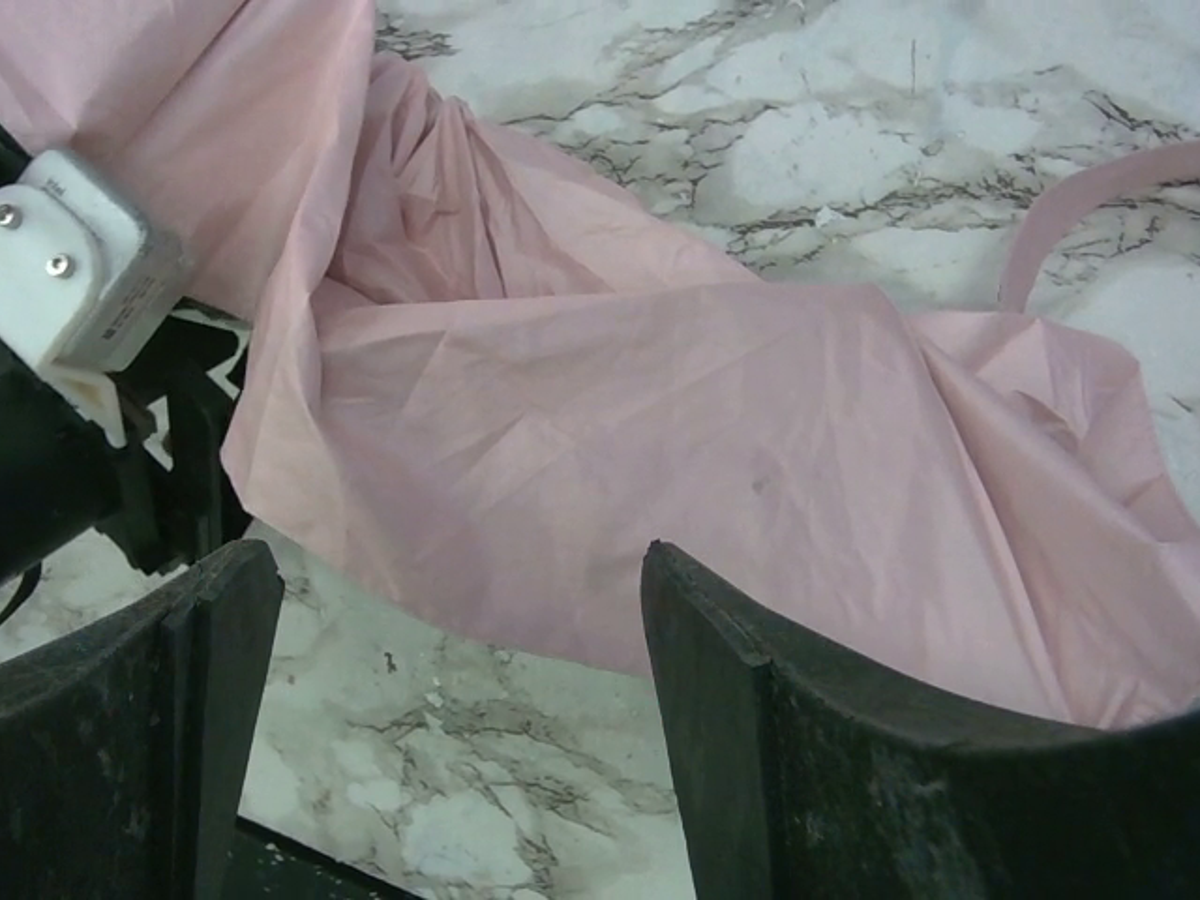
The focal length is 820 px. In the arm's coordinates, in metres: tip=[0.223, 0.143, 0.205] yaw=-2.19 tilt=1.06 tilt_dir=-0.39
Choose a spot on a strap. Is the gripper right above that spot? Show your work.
Strap: at (1110, 179)
Where the gripper would land: (565, 563)
Gap right in the picture ≈ 0.165 m
Gap up in the picture ≈ 0.131 m
Picture right, in the arm's axes = (cos(yaw), sin(yaw)) = (cos(-2.19), sin(-2.19)) = (-0.580, -0.814)
Picture up, in the arm's axes = (-sin(yaw), cos(yaw)) = (0.814, -0.580)
Move = gap right × picture right + gap up × picture up = 0.165 × (-0.580, -0.814) + 0.131 × (0.814, -0.580) = (0.011, -0.210) m
Target = tip + move = (0.223, 0.143) + (0.011, -0.210) = (0.234, -0.067) m
Distance to move = √(0.011² + (-0.210)²) = 0.210 m
Lined up (within 0.02 m)? 0.210 ≥ 0.02, so no
